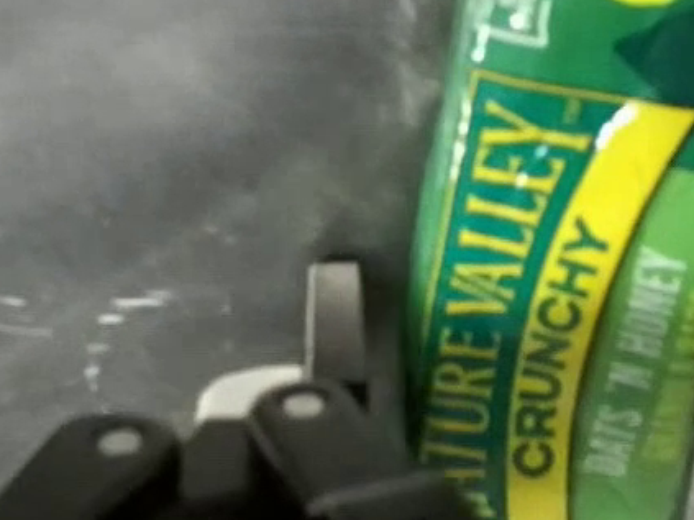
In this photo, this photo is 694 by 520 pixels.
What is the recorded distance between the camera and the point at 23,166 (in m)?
0.16

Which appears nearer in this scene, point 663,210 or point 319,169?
point 663,210

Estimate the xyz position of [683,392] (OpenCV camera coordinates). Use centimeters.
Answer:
(4.1, 1.6, 14.9)

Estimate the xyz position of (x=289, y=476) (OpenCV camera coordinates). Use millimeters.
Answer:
(-5, 20, 110)

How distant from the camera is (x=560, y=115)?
13.7 cm

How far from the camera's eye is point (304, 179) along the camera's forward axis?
0.536 feet

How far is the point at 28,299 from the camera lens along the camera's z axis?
0.17 meters

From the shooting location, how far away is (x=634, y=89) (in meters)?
0.14

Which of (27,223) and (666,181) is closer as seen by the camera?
(666,181)

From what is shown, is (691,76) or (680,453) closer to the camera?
(691,76)

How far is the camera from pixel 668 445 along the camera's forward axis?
15.3 cm

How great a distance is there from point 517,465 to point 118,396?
0.06 meters

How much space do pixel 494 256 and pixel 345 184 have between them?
28 millimetres

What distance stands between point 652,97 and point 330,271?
50 mm

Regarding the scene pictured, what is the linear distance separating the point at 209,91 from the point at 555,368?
0.06m

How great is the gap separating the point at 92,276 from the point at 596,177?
7.3cm

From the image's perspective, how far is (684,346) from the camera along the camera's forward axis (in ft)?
0.48

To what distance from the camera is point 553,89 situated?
136 mm

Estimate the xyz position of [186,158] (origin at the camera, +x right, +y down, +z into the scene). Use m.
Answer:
(-0.022, -0.014, 0.162)

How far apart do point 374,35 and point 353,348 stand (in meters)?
0.04

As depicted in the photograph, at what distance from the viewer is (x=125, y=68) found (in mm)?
157
